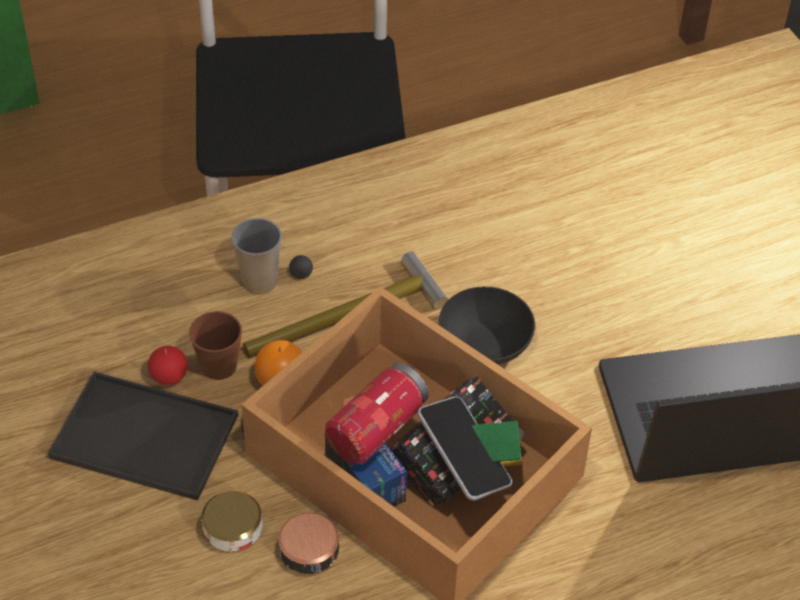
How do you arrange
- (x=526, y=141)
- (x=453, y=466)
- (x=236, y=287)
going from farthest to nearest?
(x=526, y=141) → (x=236, y=287) → (x=453, y=466)

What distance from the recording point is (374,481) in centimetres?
235.1

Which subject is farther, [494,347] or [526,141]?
[526,141]

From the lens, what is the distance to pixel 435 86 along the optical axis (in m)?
4.304

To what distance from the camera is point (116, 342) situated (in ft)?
8.561

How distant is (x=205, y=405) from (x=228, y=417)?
4.0 cm

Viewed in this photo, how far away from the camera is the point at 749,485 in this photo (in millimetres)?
2455

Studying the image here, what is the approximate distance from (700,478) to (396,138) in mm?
1294

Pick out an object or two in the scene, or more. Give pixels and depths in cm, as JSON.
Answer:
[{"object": "ball", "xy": [301, 267], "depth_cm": 267.3}]

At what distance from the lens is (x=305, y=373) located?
8.084ft

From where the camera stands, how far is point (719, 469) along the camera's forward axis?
246.1 cm

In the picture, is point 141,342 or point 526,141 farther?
point 526,141

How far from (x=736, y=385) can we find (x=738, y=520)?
0.239m

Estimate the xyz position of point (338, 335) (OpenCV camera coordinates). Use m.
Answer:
(-0.091, 0.053, 2.484)

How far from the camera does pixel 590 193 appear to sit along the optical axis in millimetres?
2840

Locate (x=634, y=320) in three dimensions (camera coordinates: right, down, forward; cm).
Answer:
(37.3, 3.3, 265.8)

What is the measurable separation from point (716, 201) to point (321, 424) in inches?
31.94

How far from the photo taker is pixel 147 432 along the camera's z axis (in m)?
2.494
